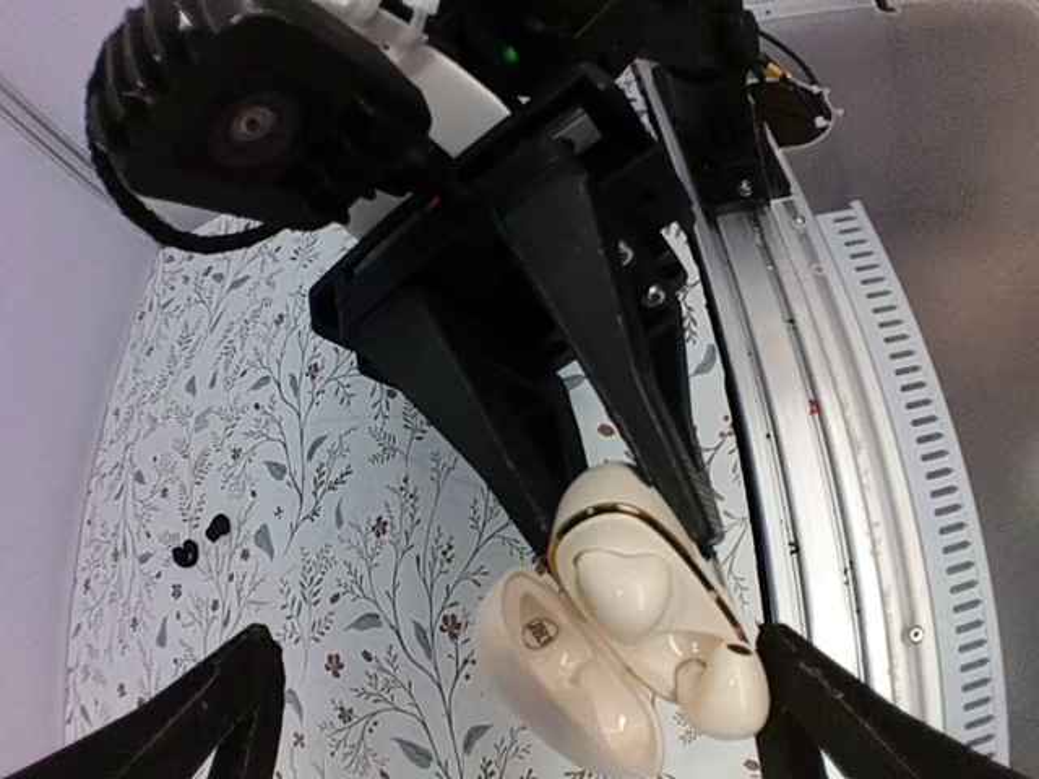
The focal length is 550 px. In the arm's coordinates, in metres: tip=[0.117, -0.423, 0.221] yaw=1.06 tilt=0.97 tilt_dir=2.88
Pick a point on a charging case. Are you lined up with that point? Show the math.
Charging case: pixel (625, 633)
Where the gripper would land if lowered vertically: (516, 662)
Gap right in the picture ~ 0.020 m
Gap up in the picture ~ 0.005 m
Picture right, in the arm's axes = (cos(yaw), sin(yaw)) = (cos(1.06), sin(1.06)) = (0.489, 0.872)
Picture up, in the arm's axes = (-sin(yaw), cos(yaw)) = (-0.872, 0.489)
Move = gap right * picture right + gap up * picture up = 0.020 * (0.489, 0.872) + 0.005 * (-0.872, 0.489) = (0.005, 0.020) m
Target = tip + move = (0.117, -0.423) + (0.005, 0.020) = (0.122, -0.403) m
Length of the move = sqrt(0.005**2 + 0.020**2) = 0.021 m
Lined up (within 0.02 m)? 0.021 >= 0.02, so no
